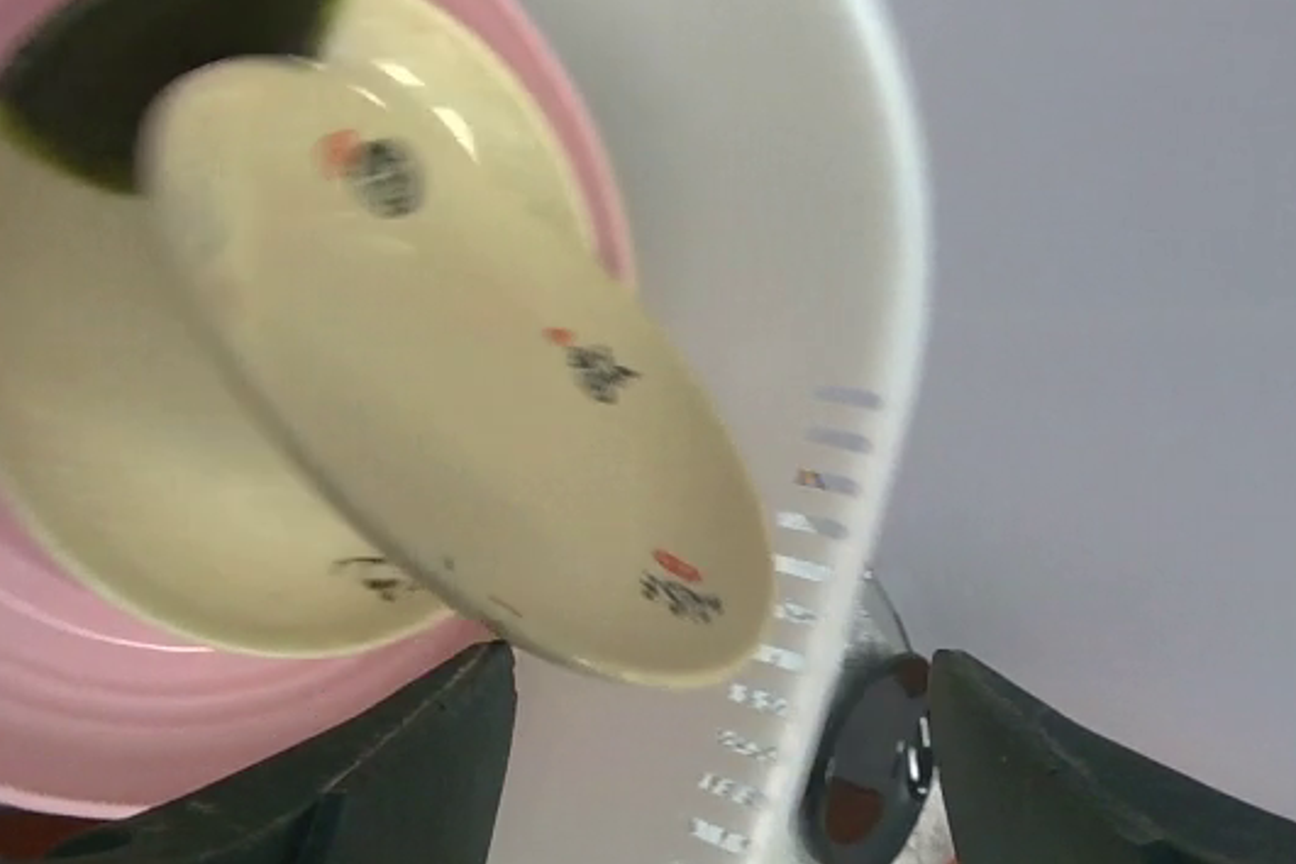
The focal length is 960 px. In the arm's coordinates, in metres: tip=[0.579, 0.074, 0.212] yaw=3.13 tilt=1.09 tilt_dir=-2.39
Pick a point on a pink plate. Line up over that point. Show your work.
Pink plate: pixel (98, 718)
Going straight down, the gripper lands at: (296, 562)
Gap right in the picture ≈ -0.043 m
Gap up in the picture ≈ -0.025 m
Picture right, in the arm's axes = (cos(yaw), sin(yaw)) = (cos(3.13), sin(3.13)) = (-1.000, 0.012)
Picture up, in the arm's axes = (-sin(yaw), cos(yaw)) = (-0.012, -1.000)
Move = gap right × picture right + gap up × picture up = -0.043 × (-1.000, 0.012) + (-0.025) × (-0.012, -1.000) = (0.043, 0.024) m
New position = tip + move = (0.579, 0.074) + (0.043, 0.024) = (0.622, 0.098) m
Distance to move = √(0.043² + 0.024²) = 0.049 m
Lined up to begin with (within 0.02 m)? 0.049 ≥ 0.02, so no
